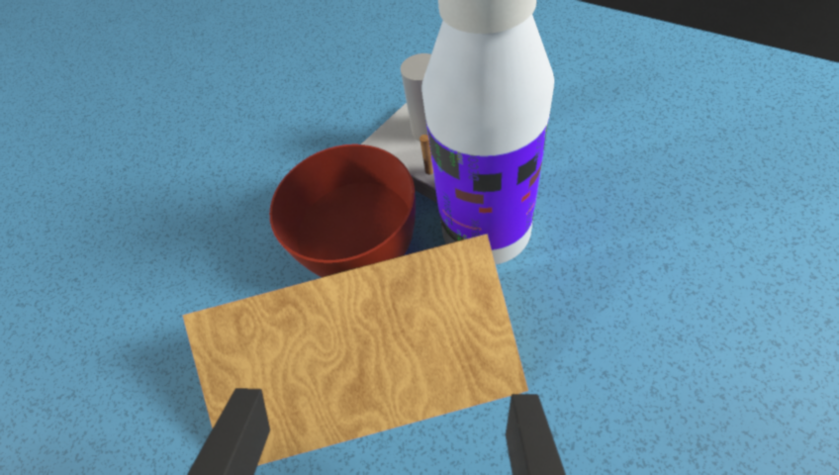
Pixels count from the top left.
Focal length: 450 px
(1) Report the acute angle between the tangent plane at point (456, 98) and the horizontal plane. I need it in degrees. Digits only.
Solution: 68
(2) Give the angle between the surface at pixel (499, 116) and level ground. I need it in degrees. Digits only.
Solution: 68
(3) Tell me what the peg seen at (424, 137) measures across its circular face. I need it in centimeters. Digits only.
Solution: 0.5
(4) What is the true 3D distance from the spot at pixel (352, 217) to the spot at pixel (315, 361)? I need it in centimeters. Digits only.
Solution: 8.9
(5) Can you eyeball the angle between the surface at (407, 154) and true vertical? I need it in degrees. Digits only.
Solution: 90
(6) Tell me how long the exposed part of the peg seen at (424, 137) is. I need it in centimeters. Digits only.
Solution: 2.6
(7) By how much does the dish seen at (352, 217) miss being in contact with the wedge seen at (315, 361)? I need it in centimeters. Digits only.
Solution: 1.0
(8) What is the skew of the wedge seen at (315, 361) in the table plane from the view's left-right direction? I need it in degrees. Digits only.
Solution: 13
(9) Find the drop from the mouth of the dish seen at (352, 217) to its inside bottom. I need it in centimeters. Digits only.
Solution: 2.7
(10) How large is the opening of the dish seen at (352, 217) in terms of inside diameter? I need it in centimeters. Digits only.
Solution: 7.2
